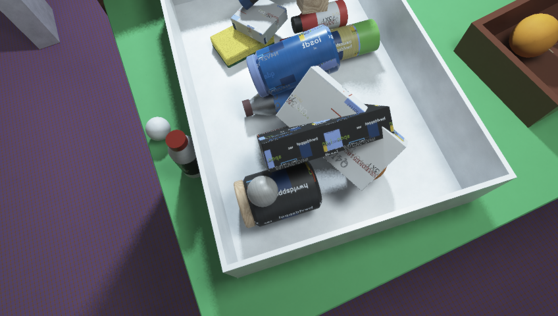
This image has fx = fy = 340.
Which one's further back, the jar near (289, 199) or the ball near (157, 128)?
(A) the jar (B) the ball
(B) the ball
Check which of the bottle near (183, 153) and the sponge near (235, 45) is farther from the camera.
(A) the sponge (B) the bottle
(A) the sponge
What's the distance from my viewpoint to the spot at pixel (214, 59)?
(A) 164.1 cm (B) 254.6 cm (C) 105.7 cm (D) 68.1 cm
(D) 68.1 cm
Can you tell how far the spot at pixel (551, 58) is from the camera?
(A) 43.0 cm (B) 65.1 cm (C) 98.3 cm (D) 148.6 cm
(B) 65.1 cm
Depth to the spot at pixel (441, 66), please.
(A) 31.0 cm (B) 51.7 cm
(B) 51.7 cm
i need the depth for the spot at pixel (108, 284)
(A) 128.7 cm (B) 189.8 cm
(A) 128.7 cm
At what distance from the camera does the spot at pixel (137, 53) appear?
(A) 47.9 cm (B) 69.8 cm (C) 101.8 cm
(B) 69.8 cm
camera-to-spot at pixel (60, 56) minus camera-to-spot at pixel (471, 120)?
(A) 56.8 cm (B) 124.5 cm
(B) 124.5 cm
